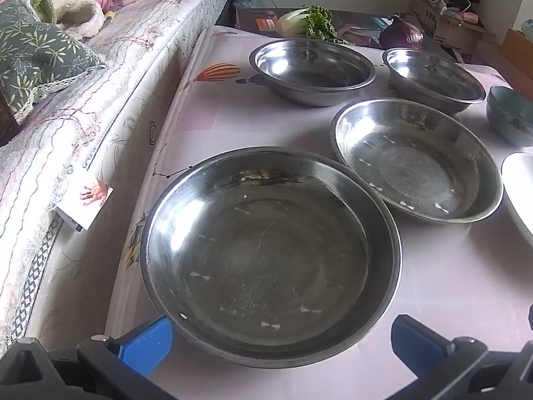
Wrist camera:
Q: What distance separates the large steel plate from the camera?
A: ~29 cm
Q: Please work out how wide the large steel plate is.
A: ~20 cm
